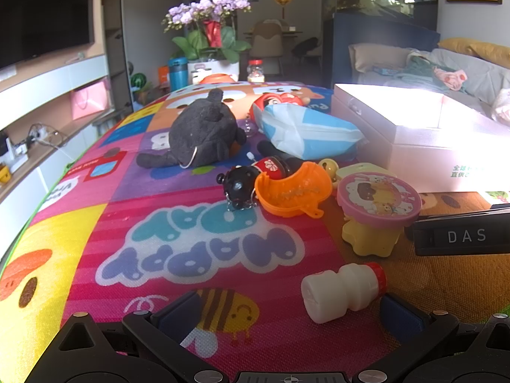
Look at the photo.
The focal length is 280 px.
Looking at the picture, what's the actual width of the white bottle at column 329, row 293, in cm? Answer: Roughly 2.1 cm.
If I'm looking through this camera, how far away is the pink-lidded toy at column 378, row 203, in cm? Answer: The depth is 15.8 cm.
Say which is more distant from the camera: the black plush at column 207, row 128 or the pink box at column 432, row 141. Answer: It's the black plush.
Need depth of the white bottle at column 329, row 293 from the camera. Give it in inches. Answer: Roughly 5.2 in from the viewpoint.
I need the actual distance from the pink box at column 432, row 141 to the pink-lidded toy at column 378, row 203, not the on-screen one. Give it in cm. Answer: Just about 11.2 cm.
